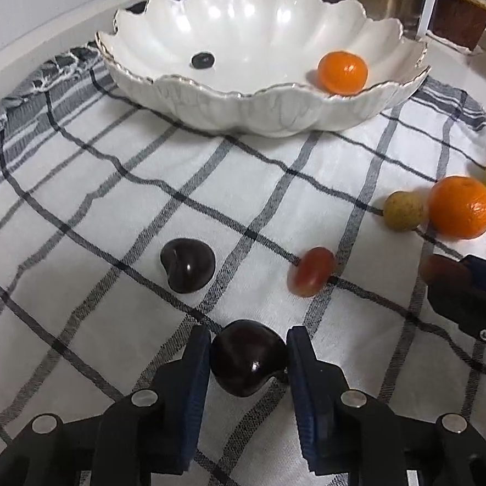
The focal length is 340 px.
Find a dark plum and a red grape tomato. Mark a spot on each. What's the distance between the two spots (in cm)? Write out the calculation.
Dark plum: at (246, 365), depth: about 11.0 cm
Red grape tomato: at (312, 269), depth: about 17.0 cm
Gap in the image plane: about 4.4 cm
Depth gap = 17.0 - 11.0 = 6.0 cm
Straight-line distance = sqrt(gap in the image plane^2 + depth gap^2) = sqrt(4.4^2 + 6.0^2) = 7.4 cm
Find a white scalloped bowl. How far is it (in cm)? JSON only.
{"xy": [252, 113], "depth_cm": 18.4}
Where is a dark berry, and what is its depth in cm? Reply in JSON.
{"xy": [202, 60], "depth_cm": 28.3}
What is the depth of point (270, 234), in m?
0.20
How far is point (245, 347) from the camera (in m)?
0.11
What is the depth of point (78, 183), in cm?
21.7
